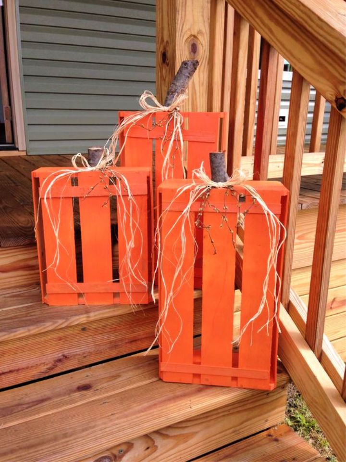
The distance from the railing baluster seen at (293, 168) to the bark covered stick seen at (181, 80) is 1.4 feet.
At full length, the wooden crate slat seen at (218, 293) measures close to 1.7 feet.
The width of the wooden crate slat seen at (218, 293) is 0.3 feet.
